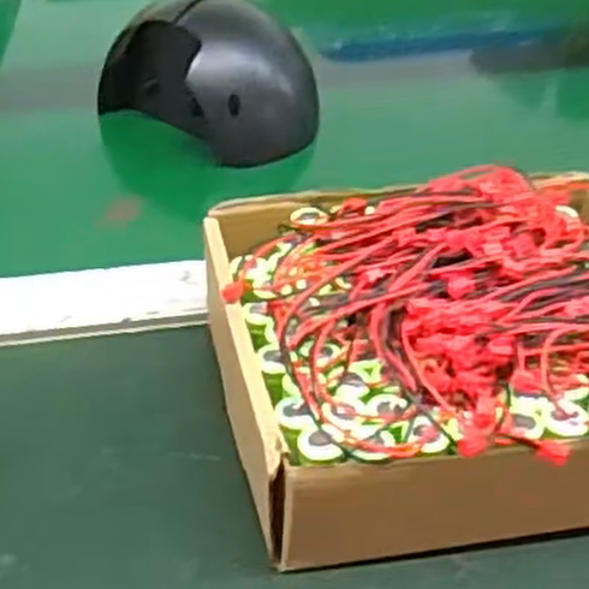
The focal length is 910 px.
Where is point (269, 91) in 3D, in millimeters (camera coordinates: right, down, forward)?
(-15, -110, 508)

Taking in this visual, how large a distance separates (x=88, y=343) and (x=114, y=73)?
0.661 ft

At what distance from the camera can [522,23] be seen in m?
0.95

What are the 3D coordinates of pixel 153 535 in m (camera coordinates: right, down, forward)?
(-0.048, 0.082, 0.302)

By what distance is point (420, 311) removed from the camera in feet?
0.98

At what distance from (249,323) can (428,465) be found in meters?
0.08

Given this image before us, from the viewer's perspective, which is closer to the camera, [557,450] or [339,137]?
[557,450]

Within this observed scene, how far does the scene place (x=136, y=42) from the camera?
51.1 cm

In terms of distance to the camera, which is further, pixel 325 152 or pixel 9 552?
pixel 325 152

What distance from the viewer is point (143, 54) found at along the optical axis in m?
0.51

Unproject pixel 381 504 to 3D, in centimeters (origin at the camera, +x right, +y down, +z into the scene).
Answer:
(2.6, 6.4, 27.5)

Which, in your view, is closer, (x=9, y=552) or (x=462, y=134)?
(x=9, y=552)

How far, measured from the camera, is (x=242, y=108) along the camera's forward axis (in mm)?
491

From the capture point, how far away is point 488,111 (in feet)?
3.32

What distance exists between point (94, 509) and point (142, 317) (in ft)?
0.34

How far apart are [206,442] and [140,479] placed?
29 millimetres

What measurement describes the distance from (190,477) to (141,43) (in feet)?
0.93

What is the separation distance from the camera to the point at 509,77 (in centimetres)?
99.1

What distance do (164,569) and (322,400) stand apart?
0.253 ft

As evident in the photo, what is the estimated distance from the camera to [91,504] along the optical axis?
31.1 cm

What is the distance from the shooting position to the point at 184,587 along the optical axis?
0.29m
